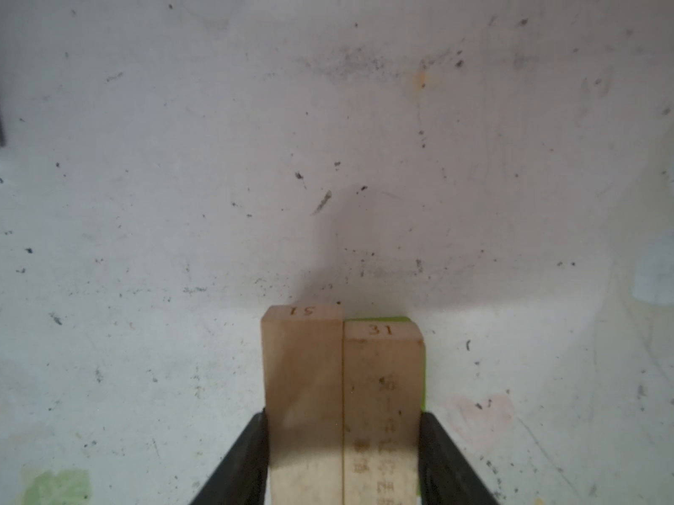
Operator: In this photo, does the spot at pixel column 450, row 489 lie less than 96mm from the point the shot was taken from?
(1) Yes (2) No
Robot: (1)
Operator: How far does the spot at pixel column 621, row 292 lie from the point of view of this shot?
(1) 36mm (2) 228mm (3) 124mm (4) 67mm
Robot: (3)
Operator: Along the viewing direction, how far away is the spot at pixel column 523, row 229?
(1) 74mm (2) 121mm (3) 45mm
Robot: (2)
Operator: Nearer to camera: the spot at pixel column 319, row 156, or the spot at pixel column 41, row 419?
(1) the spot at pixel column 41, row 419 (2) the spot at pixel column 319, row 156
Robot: (2)
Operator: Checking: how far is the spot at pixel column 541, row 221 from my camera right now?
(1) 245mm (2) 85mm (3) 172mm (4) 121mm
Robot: (4)
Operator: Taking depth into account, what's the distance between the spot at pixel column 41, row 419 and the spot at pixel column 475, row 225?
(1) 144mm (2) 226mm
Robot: (2)
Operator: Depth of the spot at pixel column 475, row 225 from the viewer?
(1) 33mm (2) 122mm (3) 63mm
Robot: (2)
